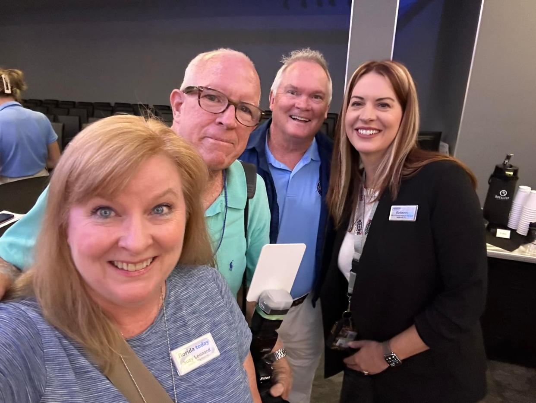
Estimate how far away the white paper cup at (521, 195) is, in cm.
222.9
